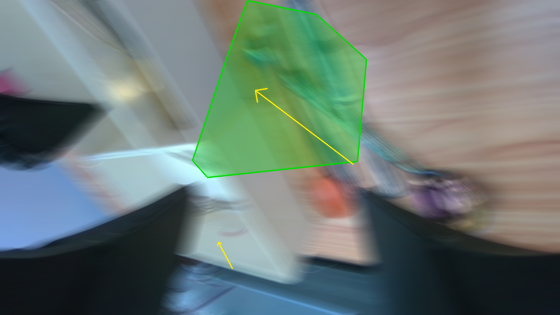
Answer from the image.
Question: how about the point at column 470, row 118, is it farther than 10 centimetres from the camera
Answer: Yes

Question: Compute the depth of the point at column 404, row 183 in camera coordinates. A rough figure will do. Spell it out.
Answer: Twenty-three centimetres

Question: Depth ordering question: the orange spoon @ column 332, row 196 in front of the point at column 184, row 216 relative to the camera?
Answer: No

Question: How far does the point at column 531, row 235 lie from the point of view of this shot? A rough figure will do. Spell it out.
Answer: Twenty-one centimetres

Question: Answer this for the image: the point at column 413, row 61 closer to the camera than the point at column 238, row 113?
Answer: Yes

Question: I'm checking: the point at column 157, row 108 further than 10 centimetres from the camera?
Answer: Yes

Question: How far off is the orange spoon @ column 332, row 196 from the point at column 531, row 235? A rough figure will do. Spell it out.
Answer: Fifteen centimetres

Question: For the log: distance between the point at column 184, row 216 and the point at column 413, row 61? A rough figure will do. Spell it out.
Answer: Sixteen centimetres

